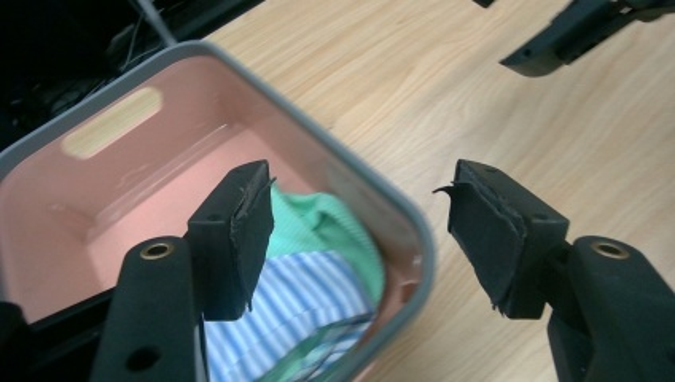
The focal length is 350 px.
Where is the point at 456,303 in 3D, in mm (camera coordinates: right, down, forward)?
(75, 71, 219)

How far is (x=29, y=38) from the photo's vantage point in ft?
4.580

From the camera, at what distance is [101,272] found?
0.278 metres

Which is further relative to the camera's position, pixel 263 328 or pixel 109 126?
pixel 109 126

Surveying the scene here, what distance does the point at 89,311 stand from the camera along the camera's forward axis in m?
0.068

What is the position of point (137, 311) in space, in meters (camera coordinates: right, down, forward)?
(-0.033, 0.020, 0.057)

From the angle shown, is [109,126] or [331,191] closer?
[331,191]

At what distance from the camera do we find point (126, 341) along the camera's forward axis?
0.051 metres

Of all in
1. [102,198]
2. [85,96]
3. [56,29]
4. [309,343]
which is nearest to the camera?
[309,343]

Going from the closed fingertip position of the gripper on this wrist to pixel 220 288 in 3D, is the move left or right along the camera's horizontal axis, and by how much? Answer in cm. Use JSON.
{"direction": "left", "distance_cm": 3.7}

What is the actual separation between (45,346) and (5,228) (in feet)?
0.754

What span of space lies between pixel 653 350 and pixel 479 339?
17.7cm

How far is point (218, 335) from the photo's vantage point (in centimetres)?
20.8

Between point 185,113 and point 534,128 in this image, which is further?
point 185,113

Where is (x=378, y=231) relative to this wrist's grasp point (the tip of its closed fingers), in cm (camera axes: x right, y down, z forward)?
(1.6, 2.4, 10.9)

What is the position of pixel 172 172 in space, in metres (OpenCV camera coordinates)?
(-0.152, -0.017, 0.318)

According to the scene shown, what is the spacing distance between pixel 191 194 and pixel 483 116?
0.259 metres

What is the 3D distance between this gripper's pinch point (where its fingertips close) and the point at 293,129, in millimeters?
128

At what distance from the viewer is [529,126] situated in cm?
27.7

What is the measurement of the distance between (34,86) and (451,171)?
209.1 centimetres

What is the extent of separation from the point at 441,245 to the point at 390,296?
5.1 centimetres

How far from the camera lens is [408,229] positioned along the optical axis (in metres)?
0.165

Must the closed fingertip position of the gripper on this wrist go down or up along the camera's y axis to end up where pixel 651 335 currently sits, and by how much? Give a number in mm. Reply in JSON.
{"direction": "down", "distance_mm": 19}

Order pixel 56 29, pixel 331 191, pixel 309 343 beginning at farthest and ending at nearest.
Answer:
pixel 56 29, pixel 331 191, pixel 309 343

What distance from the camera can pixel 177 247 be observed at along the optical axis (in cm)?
7.3

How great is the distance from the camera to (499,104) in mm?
295

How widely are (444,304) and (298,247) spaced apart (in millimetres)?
102
